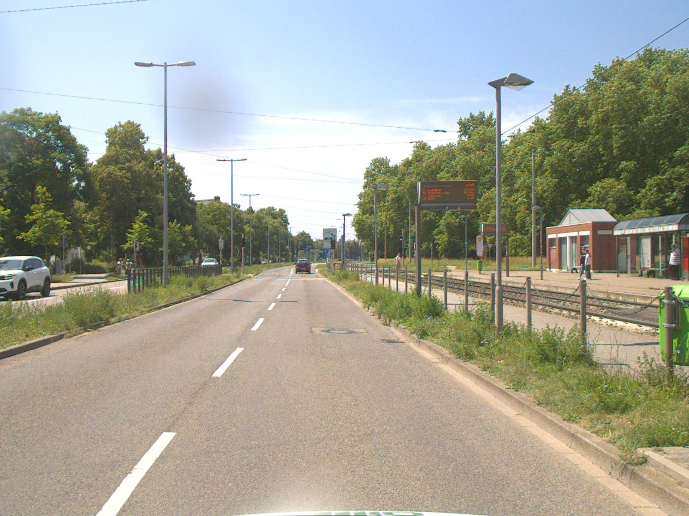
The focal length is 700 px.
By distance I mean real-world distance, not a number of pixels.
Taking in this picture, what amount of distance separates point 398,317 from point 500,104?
20.2 ft

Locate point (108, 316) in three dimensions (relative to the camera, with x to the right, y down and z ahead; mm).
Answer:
(-5435, 1295, 15927)

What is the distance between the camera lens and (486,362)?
9494mm

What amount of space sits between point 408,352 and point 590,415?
599cm

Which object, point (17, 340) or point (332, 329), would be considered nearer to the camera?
point (17, 340)

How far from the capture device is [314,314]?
2050 cm

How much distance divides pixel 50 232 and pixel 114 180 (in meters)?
31.1

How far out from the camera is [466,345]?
1055 centimetres

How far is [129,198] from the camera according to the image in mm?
77436

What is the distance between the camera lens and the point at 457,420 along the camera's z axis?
6699mm

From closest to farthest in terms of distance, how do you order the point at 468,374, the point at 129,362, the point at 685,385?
the point at 685,385 < the point at 468,374 < the point at 129,362

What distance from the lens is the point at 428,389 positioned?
27.6 ft

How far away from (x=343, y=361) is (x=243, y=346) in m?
2.41

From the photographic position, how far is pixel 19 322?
14383 mm

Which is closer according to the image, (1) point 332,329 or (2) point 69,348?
(2) point 69,348

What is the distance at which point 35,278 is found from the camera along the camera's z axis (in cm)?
2831

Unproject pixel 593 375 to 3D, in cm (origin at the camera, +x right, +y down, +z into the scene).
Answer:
(276, 124, 778)

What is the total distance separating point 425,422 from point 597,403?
5.16 feet

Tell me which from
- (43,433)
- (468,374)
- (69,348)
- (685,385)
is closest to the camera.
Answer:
(43,433)

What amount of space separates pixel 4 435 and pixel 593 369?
240 inches

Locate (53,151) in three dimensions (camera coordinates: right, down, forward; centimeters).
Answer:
(-2406, -842, 5698)

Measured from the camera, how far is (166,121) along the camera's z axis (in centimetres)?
2690

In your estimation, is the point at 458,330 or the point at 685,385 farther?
the point at 458,330
